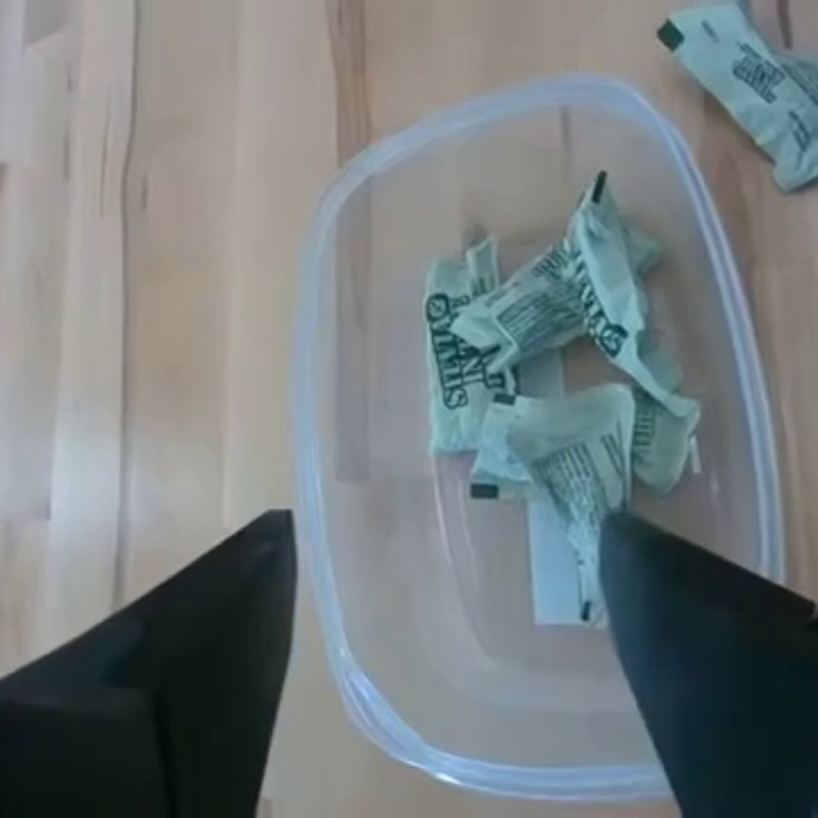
[request] Which direction and how far sideways to align the fingertips with the green packet near (814, 110)?
[reply] Right: 8.7 centimetres
[request] Given the gripper's current pointing direction, how far ahead of the fingertips is the green packet near (814, 110)?
[reply] Approx. 8.3 centimetres
[request] What vertical correction in the tool frame aligns the tool tip with the green packet near (814, 110)?
[reply] Up: 6.4 centimetres
